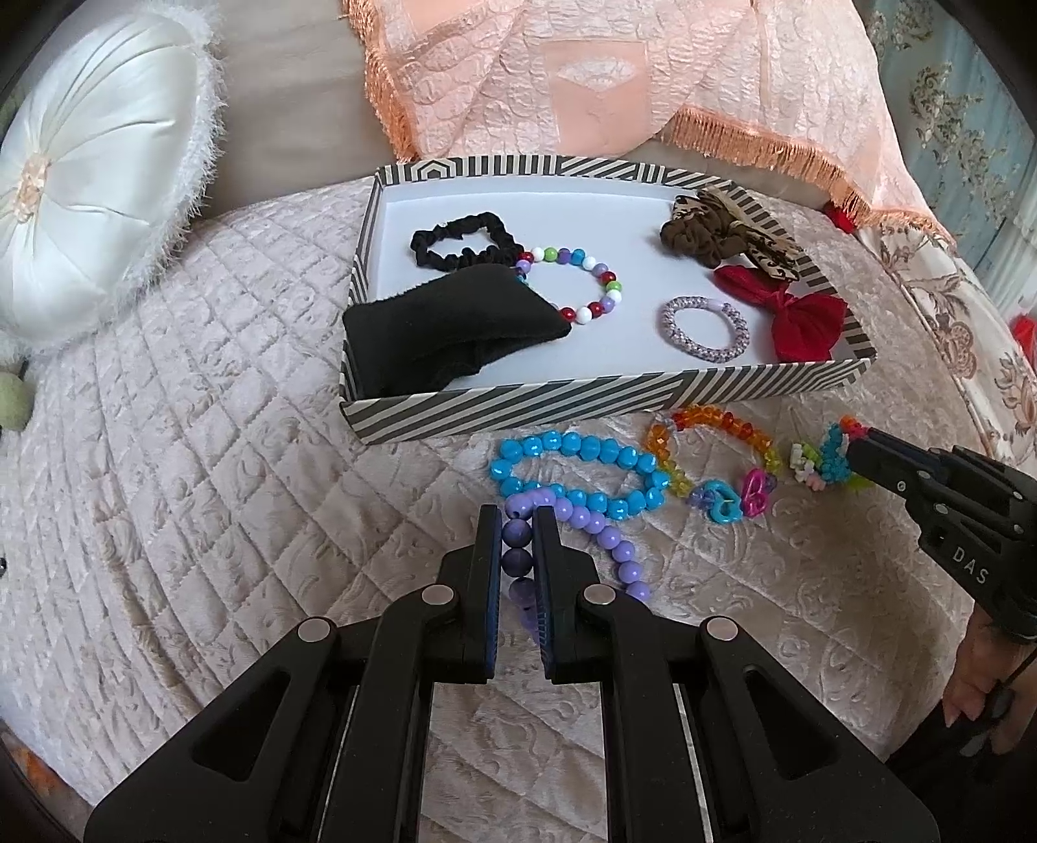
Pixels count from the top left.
> The black scrunchie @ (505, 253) is where the black cloth @ (408, 344) needs to go. Does it have to move closer to the camera or farther from the camera?
Farther
> At a 0.03 meters opening, is the black cloth @ (408, 344) too wide for the gripper fingers? Answer yes or no.
Yes
